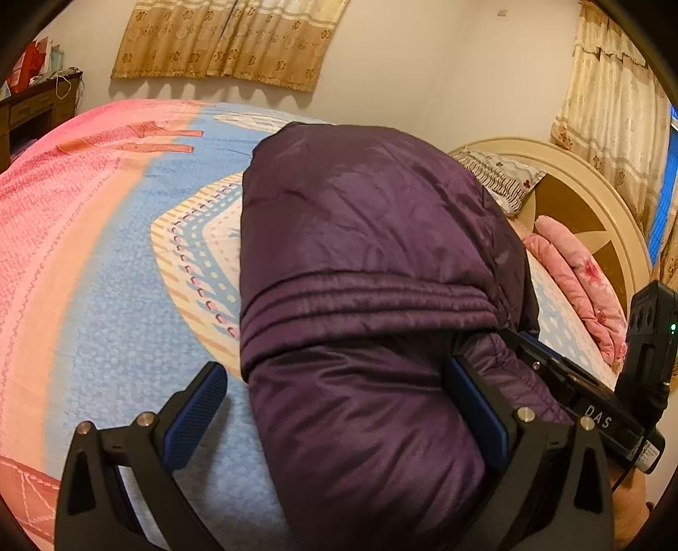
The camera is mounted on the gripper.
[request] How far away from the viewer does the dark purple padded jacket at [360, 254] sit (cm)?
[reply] approx. 10.1 cm
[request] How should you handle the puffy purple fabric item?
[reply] Grip a thick fold firmly and lift slowly.
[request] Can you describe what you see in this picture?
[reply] A folded or bundled dark purple padded item is at the gripper above a bed with a colorful pink and blue patterned cover, with a curved headboard, pillow, pink bedding and patterned curtains in the background.
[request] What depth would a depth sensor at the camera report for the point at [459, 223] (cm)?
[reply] approx. 12.4 cm
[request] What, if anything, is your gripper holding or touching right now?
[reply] My gripper is touching a dark purple padded garment, which is between its jaws.
